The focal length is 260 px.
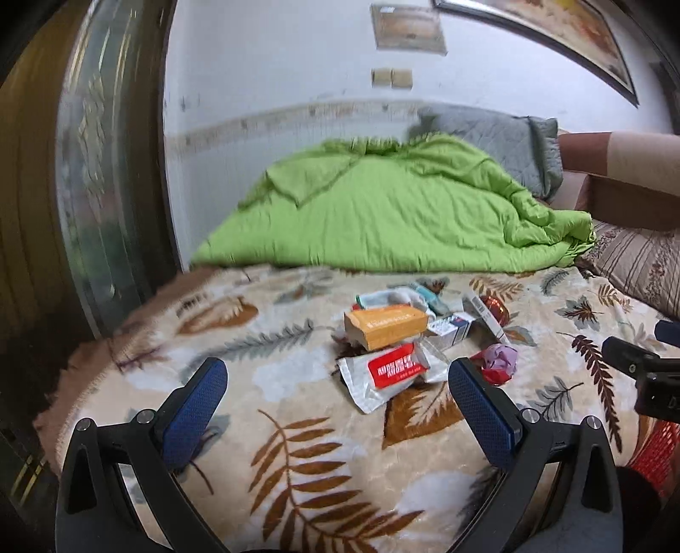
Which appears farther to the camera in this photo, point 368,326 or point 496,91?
point 496,91

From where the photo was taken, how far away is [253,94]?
876 millimetres

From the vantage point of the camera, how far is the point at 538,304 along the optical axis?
40.0 centimetres

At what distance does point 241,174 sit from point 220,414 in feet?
3.364

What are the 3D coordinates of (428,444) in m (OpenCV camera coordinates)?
(0.083, 0.149, 0.198)

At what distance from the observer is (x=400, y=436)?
212 millimetres

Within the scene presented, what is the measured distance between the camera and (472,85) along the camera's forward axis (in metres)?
0.808

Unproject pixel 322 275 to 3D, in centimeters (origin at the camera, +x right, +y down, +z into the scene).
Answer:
(-3.8, -1.9, 63.0)

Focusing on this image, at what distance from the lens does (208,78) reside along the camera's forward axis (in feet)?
2.720

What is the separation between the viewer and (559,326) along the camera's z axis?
0.337 metres

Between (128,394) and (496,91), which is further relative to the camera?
(496,91)

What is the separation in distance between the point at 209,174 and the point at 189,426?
1203 millimetres

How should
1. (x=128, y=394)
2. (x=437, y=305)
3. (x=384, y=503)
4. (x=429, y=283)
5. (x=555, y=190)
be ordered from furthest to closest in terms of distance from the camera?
1. (x=555, y=190)
2. (x=429, y=283)
3. (x=437, y=305)
4. (x=128, y=394)
5. (x=384, y=503)

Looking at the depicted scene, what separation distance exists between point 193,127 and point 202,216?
44.2cm

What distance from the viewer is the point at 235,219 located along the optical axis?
75.9 cm

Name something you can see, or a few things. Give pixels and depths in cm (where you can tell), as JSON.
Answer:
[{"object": "orange box", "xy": [386, 326], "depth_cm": 29.9}, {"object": "dark door", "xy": [51, 213]}]

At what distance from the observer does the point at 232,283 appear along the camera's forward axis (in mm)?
605

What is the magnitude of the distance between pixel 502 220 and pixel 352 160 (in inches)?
20.57
